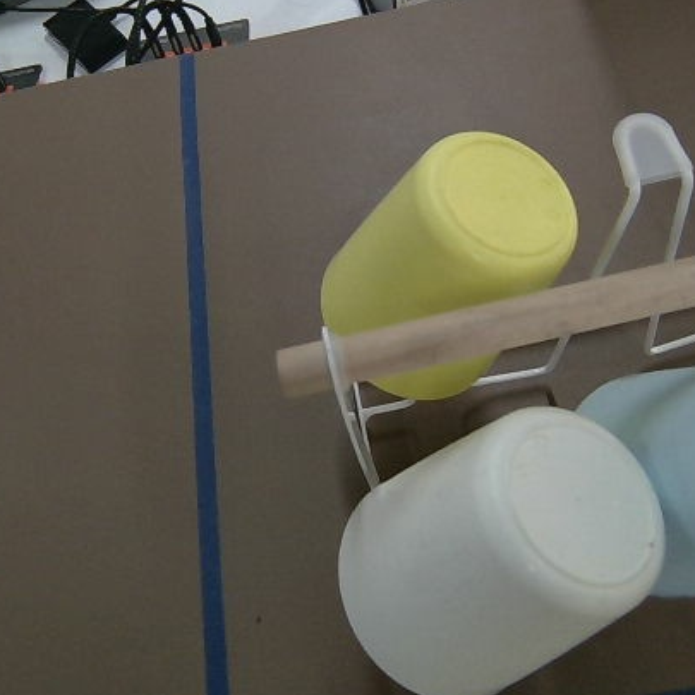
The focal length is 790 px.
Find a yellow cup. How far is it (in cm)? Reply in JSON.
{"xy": [477, 227], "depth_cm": 24.5}
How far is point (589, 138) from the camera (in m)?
0.44
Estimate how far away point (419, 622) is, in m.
0.23
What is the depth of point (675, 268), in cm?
21.1
